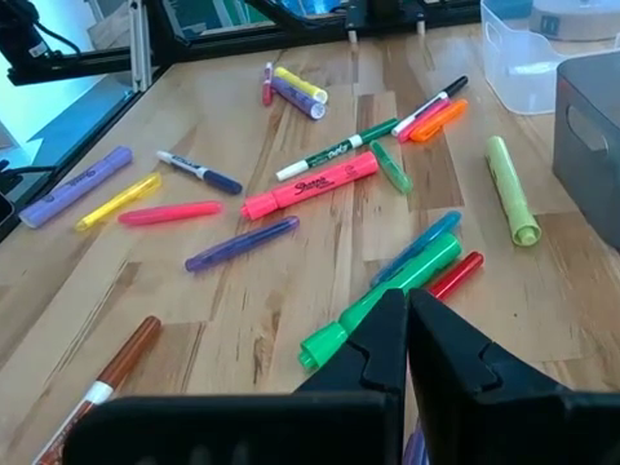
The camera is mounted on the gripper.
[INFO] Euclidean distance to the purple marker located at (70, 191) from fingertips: 41.4 cm
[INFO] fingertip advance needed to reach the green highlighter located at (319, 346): 9.7 cm
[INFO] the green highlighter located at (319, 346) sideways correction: Left by 3.8 cm
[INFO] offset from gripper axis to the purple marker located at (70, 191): Left by 29.7 cm, down by 4.6 cm
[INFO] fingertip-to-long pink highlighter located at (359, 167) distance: 26.4 cm
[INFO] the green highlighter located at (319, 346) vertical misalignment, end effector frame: Down by 8.3 cm
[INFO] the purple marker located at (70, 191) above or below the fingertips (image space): Above
